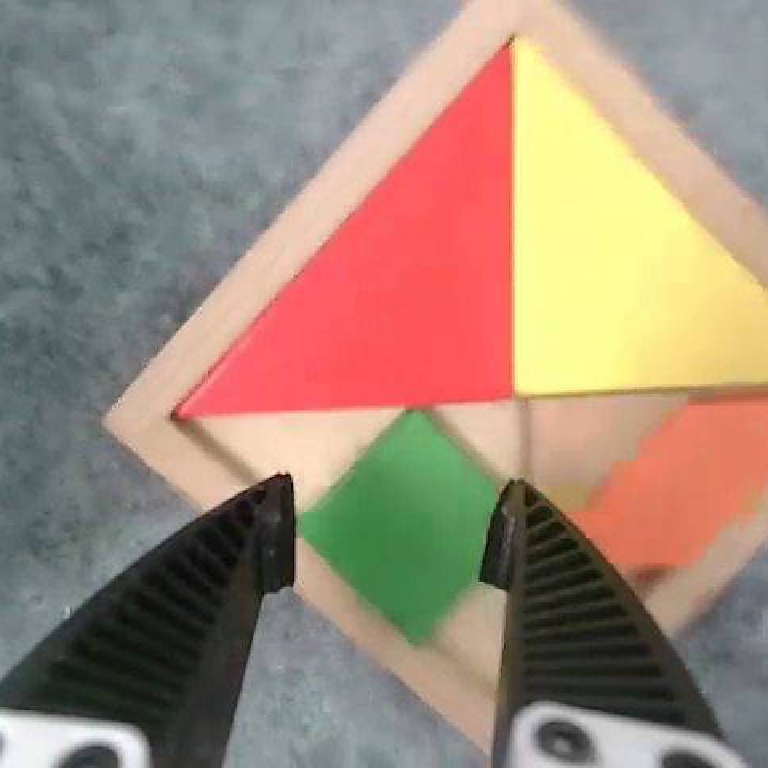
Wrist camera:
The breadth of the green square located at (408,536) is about 4 centimeters.
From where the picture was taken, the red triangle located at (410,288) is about 14 centimeters away.
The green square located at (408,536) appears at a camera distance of 15 centimeters.
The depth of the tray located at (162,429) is 15 centimeters.
